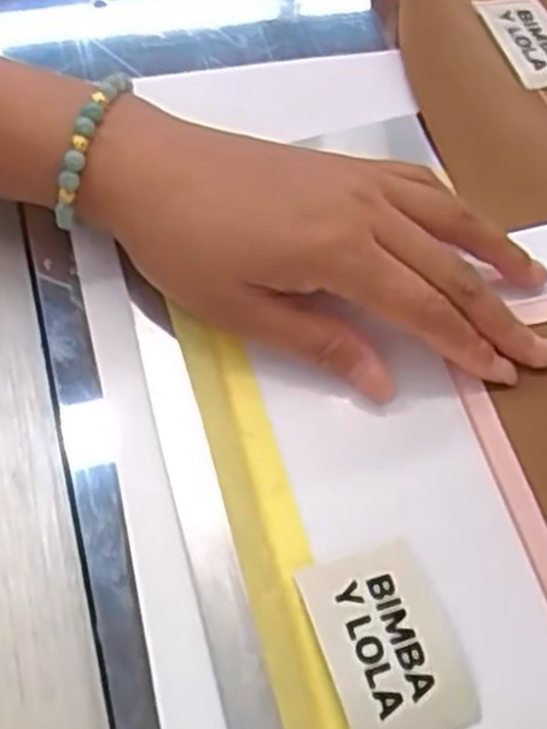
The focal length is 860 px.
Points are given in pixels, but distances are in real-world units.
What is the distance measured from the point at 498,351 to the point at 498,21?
18.6 cm

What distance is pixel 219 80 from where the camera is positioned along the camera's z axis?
382 mm

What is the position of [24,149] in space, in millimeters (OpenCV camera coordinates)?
(-89, -77, 300)

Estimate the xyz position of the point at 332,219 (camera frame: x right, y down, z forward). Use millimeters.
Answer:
(20, -50, 292)

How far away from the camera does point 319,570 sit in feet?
0.93

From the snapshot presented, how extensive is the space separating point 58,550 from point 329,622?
0.322 feet

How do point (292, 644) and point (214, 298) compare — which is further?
point (214, 298)

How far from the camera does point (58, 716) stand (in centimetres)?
28.3

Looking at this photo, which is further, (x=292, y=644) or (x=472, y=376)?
(x=472, y=376)

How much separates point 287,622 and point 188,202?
142mm

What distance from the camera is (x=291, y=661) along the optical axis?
0.893ft

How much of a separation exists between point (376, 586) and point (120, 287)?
14.4 centimetres

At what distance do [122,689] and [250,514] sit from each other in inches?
2.60

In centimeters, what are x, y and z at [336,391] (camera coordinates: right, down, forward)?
(2.3, 0.9, 31.4)

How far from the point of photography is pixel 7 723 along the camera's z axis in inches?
11.05

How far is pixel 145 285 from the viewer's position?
0.32 metres

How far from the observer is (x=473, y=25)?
0.41 meters

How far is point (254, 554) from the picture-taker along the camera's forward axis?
0.936ft

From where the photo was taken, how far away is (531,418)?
325 mm
